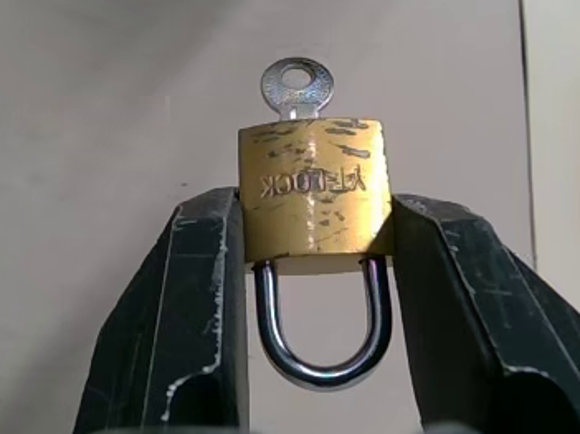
From where this photo was taken, how far away is the brass padlock at <313, 208>?
A: 26 centimeters
B: 10 centimeters
C: 16 centimeters
=> B
I want to know how far point <311, 207> is from the camera.
A: 5 centimeters
B: 10 centimeters
=> B
What's the depth of point <481, 297> in this frame?
A: 15 centimeters
B: 10 centimeters
C: 5 centimeters
D: 7 centimeters
=> D
Which one's further back, point <554, 250> or point <570, 98>?
A: point <554, 250>
B: point <570, 98>
=> B
Distance from camera: which is greater, point <387, 319> or point <276, 22>?
A: point <276, 22>
B: point <387, 319>
=> A
Check whether the distance from the camera to point <362, 266> exceeds 4 centimeters.
A: Yes
B: No
=> A
